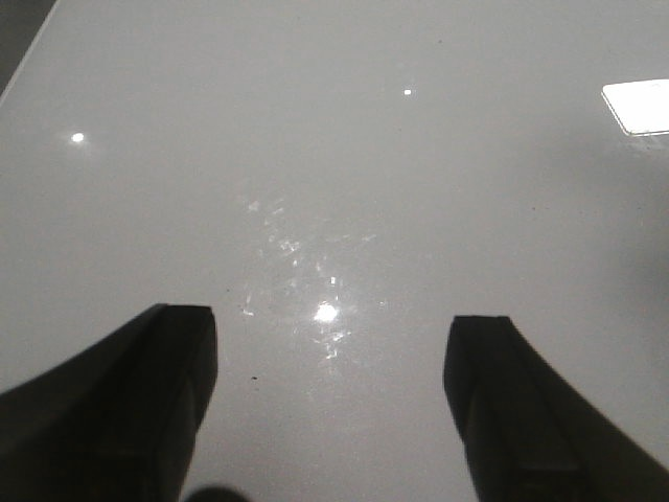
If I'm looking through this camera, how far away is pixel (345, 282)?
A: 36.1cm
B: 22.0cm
A
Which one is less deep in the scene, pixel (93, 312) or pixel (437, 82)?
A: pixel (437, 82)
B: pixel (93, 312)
B
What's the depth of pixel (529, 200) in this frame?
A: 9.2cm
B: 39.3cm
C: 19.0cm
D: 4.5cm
B
